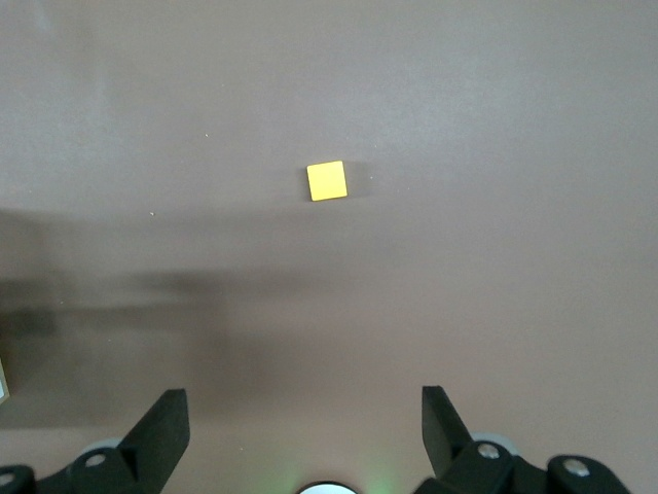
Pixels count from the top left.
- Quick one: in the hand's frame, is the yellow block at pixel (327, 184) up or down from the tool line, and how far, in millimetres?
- 103 millimetres up
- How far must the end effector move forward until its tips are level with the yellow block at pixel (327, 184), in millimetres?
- 413 millimetres
